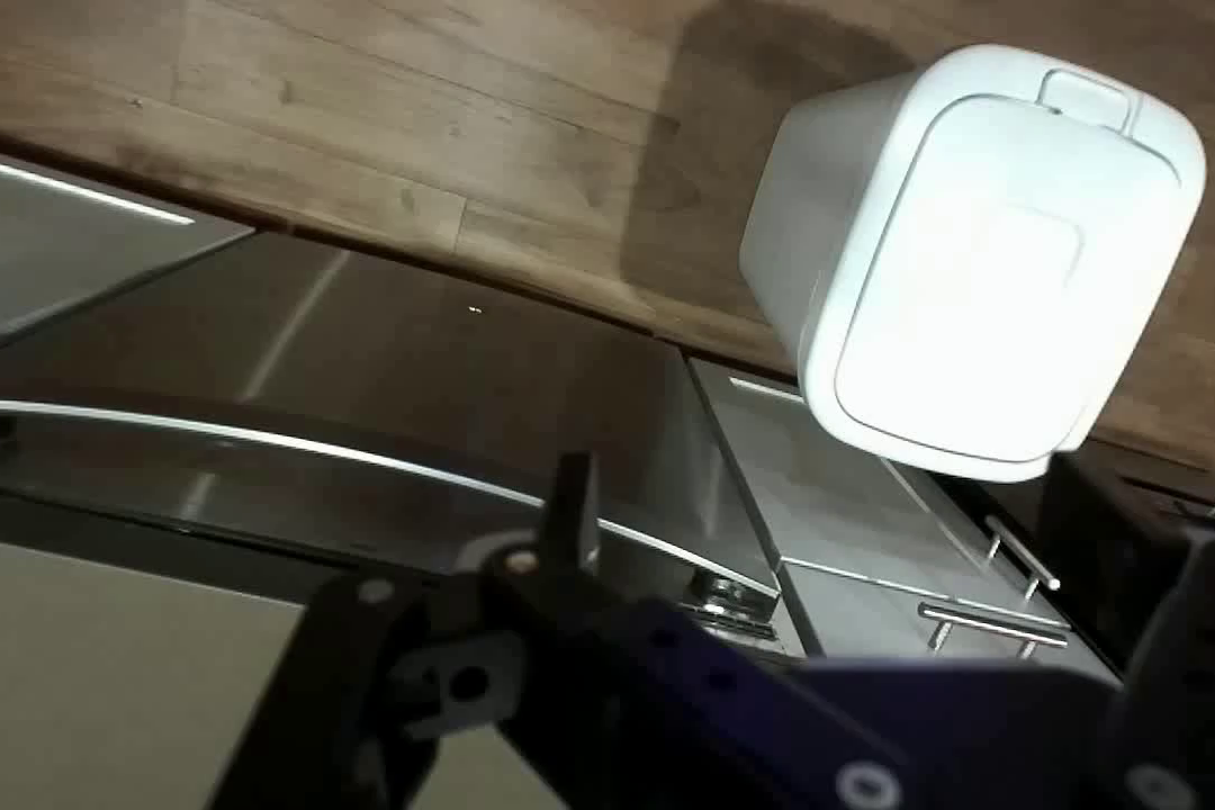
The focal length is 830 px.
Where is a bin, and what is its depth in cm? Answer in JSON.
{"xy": [817, 209], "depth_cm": 90.4}
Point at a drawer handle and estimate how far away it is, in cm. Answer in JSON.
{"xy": [992, 626], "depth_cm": 78.9}
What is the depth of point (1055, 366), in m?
0.802
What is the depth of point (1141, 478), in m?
1.370
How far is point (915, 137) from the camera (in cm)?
72.2
